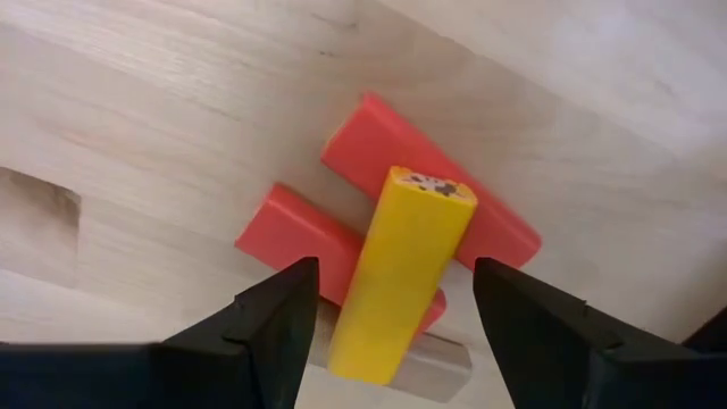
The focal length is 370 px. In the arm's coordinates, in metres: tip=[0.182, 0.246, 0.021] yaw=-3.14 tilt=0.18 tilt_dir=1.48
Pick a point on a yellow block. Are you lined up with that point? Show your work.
Yellow block: pixel (425, 208)
Going straight down, the gripper lands at: (400, 268)
Error right in the picture ≈ 0.005 m
Error up in the picture ≈ 0.020 m
Picture right, in the arm's axes = (cos(yaw), sin(yaw)) = (cos(-3.14), sin(-3.14)) = (-1.000, -0.002)
Picture up, in the arm's axes = (-sin(yaw), cos(yaw)) = (0.002, -1.000)
Move = error right * picture right + error up * picture up = 0.005 * (-1.000, -0.002) + 0.020 * (0.002, -1.000) = (-0.005, -0.020) m
Goal = tip + move = (0.182, 0.246) + (-0.005, -0.020) = (0.177, 0.226) m
Distance to move = sqrt((-0.005)^2 + (-0.020)^2) = 0.021 m
Lined up (within 0.02 m)? 0.021 >= 0.02, so no
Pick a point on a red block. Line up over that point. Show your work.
Red block: pixel (377, 142)
Going straight down, the gripper lands at: (400, 268)
Error right in the picture ≈ -0.008 m
Error up in the picture ≈ 0.032 m
Picture right, in the arm's axes = (cos(yaw), sin(yaw)) = (cos(-3.14), sin(-3.14)) = (-1.000, -0.002)
Picture up, in the arm's axes = (-sin(yaw), cos(yaw)) = (0.002, -1.000)
Move = error right * picture right + error up * picture up = -0.008 * (-1.000, -0.002) + 0.032 * (0.002, -1.000) = (0.008, -0.032) m
Goal = tip + move = (0.182, 0.246) + (0.008, -0.032) = (0.190, 0.214) m
Distance to move = sqrt(0.008^2 + (-0.032)^2) = 0.033 m
Lined up already (within 0.02 m)? 0.033 >= 0.02, so no
